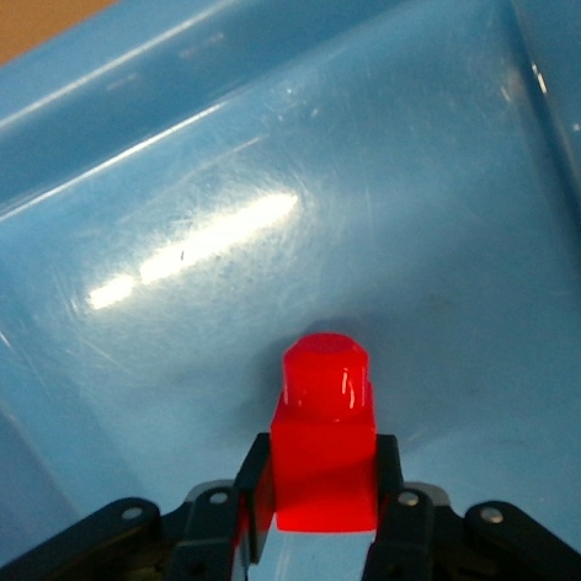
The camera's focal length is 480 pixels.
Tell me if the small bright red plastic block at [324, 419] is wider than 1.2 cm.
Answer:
Yes.
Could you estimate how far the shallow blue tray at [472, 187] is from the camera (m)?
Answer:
Somewhere near 0.152 m.
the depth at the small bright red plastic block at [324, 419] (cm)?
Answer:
The camera is 13.8 cm from the small bright red plastic block at [324, 419].
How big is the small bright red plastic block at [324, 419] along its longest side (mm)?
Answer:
Around 59 mm, longest side.
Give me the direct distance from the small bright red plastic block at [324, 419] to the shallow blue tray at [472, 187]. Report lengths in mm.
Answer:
About 85 mm apart.
